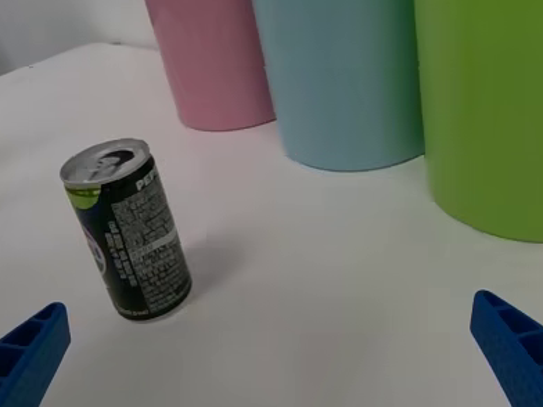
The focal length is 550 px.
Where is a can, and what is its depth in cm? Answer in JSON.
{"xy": [121, 205], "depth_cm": 30.0}
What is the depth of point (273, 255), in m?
0.376
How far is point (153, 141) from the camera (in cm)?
58.2
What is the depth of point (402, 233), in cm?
37.3
